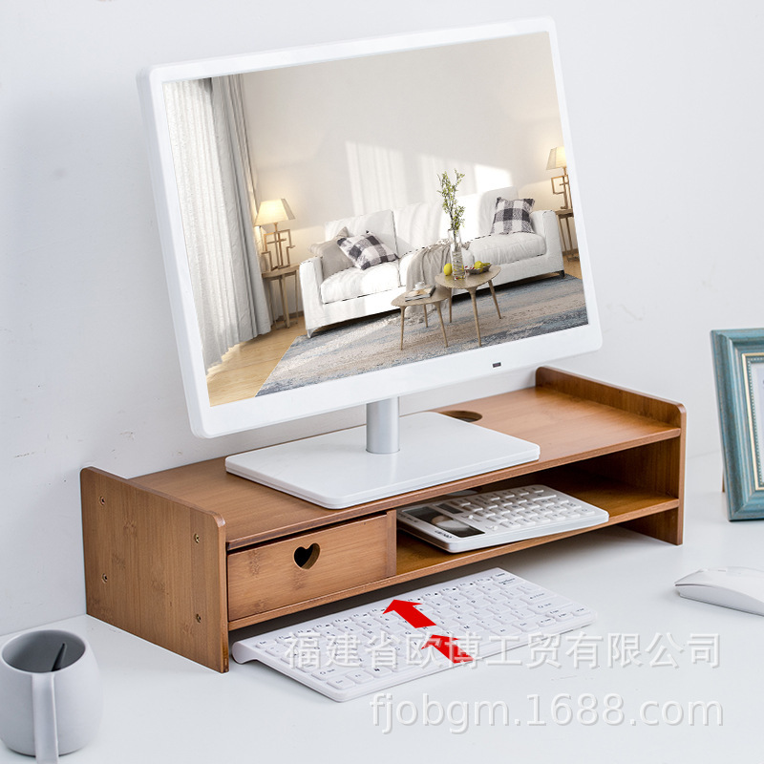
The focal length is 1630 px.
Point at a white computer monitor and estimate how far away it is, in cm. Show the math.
Position in the image: (364, 172)
Edge pixels: (333, 504), (391, 38)
Size in pixels = √((391 − 333)² + (504 − 38)²) = 470 px
True size ≈ 40.0 cm
Depth = focal length × true size ÷ size in pixels = 1630 × 40.0 ÷ 470 = 138.7 cm
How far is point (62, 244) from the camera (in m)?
1.430
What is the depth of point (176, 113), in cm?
130.0
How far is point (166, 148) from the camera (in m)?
1.294
